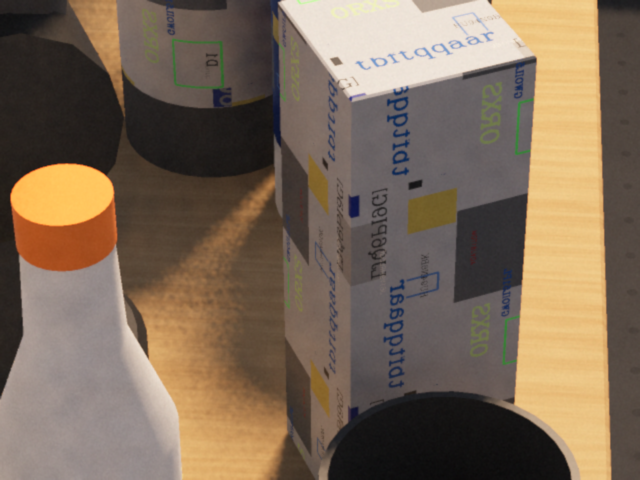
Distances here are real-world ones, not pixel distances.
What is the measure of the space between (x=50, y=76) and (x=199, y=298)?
22.1 centimetres

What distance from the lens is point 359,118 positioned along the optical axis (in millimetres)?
732

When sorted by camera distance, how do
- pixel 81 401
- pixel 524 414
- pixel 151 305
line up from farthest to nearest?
pixel 151 305 > pixel 524 414 > pixel 81 401

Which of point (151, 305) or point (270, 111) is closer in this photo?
point (151, 305)

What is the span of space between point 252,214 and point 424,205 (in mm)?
261

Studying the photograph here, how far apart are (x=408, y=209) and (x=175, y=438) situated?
0.125 m

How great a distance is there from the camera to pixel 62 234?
2.087 ft

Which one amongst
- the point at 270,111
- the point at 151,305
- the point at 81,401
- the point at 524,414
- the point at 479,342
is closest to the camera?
the point at 81,401

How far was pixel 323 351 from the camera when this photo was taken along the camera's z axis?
82.6cm

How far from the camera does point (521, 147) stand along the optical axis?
768 millimetres

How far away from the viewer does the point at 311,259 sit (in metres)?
0.812

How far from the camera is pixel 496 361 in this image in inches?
32.53

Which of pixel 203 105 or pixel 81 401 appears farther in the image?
pixel 203 105

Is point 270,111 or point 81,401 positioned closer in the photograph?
point 81,401

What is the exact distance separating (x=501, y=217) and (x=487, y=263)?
20 millimetres

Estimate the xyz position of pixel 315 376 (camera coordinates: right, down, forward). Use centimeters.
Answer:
(-0.2, 5.2, 84.4)

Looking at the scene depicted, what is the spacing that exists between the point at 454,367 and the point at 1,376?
0.180 m

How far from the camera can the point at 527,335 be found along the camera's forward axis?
949 millimetres

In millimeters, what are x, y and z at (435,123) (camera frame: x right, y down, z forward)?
(39, -40, 746)

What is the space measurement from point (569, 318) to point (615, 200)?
1.080 metres

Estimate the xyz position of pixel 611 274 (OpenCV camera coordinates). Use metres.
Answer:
(0.257, 0.030, 1.938)

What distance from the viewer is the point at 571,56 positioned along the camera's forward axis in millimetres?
1120

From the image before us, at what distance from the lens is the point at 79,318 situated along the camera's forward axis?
2.153 ft
